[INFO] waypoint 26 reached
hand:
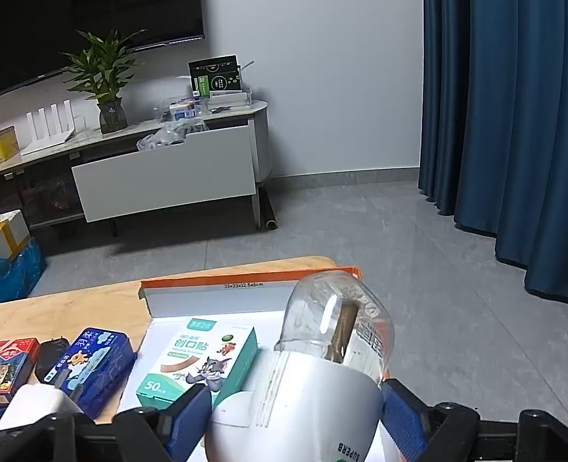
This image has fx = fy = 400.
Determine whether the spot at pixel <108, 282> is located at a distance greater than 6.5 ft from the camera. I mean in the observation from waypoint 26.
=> No
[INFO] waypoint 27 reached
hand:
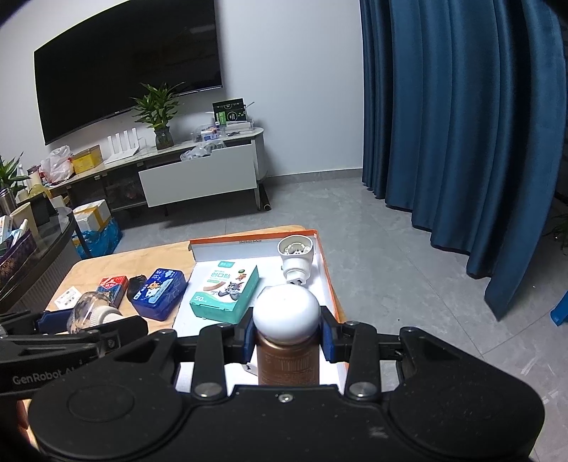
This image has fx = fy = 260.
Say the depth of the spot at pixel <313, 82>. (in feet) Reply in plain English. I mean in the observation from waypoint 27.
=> That's 4.7 ft.
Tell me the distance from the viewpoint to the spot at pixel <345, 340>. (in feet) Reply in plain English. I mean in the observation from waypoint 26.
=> It's about 0.4 ft away.
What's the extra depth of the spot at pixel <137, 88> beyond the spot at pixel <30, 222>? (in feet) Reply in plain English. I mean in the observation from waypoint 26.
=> Approximately 0.7 ft.
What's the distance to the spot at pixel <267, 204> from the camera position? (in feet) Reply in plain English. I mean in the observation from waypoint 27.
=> I'd estimate 4.9 ft.
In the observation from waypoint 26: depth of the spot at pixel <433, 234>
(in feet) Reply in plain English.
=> Approximately 4.5 ft.
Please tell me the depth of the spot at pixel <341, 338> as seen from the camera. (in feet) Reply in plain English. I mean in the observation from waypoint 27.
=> Looks like 0.3 ft.
